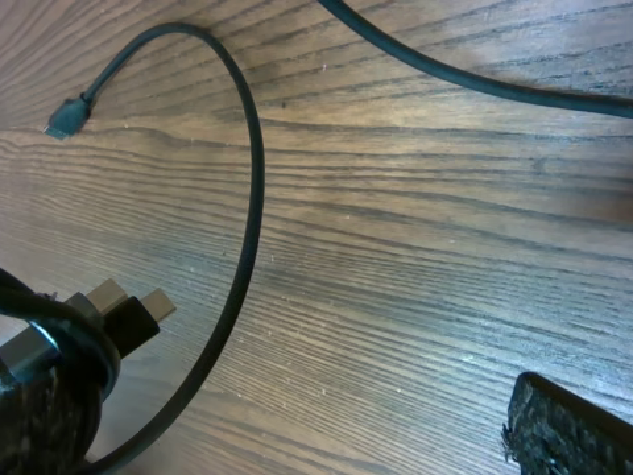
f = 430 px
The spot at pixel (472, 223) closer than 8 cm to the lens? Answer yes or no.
No.
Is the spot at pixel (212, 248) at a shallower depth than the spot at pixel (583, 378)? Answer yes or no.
No.
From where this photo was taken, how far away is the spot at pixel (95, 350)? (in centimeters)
Close to 8.9 cm.
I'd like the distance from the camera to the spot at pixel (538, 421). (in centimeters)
Roughly 8.5 cm from the viewpoint.
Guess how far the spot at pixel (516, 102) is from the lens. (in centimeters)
It's roughly 12.4 cm from the lens.
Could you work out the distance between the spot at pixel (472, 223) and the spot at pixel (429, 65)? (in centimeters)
That's roughly 5.3 cm.
